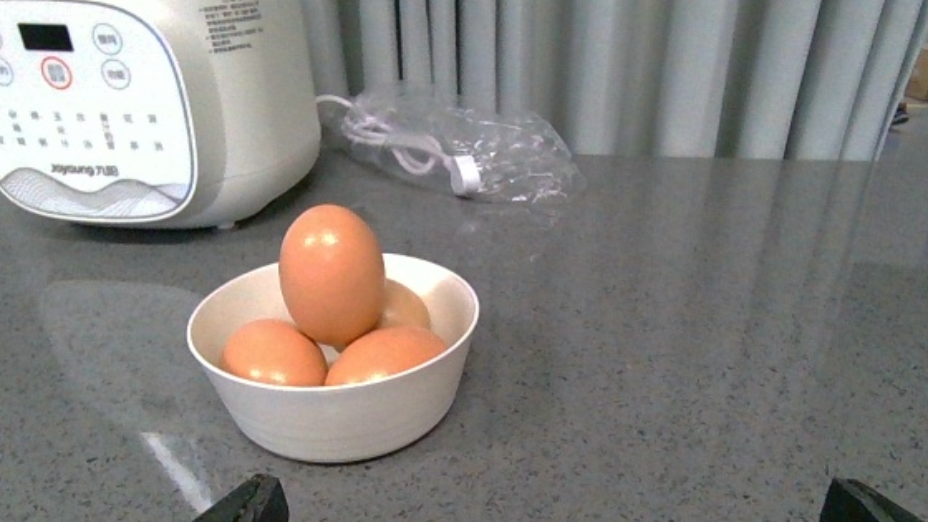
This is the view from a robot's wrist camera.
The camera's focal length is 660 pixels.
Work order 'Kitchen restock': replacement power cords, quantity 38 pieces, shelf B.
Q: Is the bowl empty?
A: No, it holds eggs.
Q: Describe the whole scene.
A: A round white bowl holding several brown eggs stands on a glossy, speckled grey surface. Behind it are a white Joyoung appliance with a control panel and a white cord partly wrapped in clear plastic. A pale grey curtain hangs in the background, and dark gripper tips show at the bottom edge.
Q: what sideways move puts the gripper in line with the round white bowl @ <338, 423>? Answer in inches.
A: 2.5 inches to the left.
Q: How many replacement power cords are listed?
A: 38 pieces
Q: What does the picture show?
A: A white bowl of brown eggs sits on a speckled grey surface near a white Joyoung kitchen appliance.
